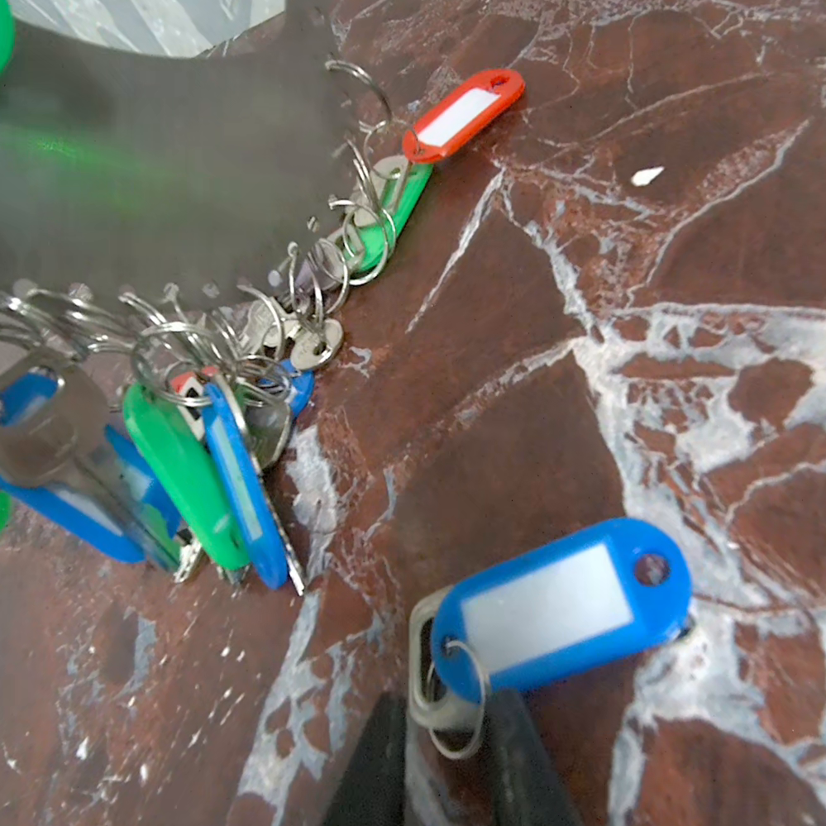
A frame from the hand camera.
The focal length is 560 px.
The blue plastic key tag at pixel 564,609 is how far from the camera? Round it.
The depth is 10 centimetres.
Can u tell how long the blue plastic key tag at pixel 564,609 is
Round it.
I'd guess 5 centimetres.
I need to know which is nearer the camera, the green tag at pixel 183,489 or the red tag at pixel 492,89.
Closer: the green tag
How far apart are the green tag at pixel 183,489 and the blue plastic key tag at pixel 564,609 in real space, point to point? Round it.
Just about 8 centimetres.
